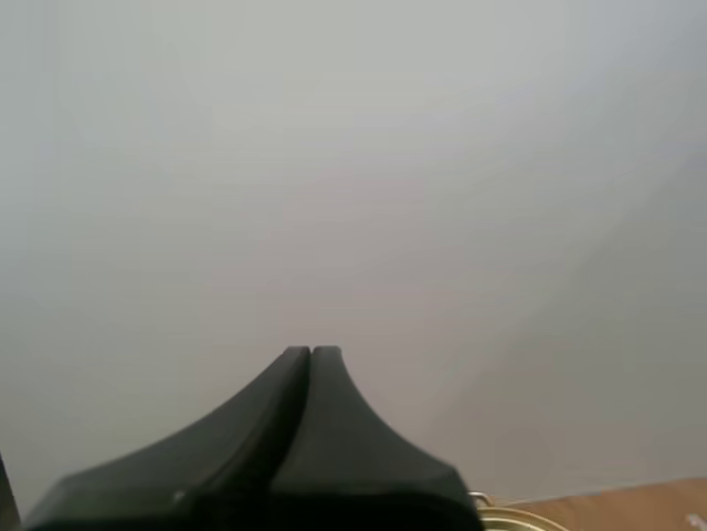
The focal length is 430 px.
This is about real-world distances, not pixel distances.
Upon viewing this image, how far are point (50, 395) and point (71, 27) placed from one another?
411 millimetres

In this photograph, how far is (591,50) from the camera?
0.465m

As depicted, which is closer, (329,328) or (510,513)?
(510,513)

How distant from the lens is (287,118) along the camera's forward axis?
46.8 cm

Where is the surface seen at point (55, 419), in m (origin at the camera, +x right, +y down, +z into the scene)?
(-0.366, 0.186, 0.509)

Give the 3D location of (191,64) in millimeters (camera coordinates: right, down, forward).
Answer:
(-181, -212, 454)

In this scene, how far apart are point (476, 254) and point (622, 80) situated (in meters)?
0.250

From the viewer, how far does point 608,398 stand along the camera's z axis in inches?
20.30

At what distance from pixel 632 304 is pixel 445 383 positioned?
238 millimetres

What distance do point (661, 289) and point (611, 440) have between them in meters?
0.194

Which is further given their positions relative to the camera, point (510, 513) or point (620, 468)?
point (620, 468)

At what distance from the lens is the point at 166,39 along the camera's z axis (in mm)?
449

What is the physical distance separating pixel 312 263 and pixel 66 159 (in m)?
0.287

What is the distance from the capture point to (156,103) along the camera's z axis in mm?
457

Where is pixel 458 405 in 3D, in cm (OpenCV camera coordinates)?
(11.9, 17.1, 52.1)

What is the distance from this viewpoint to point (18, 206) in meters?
0.463

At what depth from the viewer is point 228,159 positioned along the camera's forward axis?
1.544ft

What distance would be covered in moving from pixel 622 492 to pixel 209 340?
1.746 feet

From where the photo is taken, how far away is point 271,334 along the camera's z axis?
504 mm

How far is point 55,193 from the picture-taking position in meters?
0.464
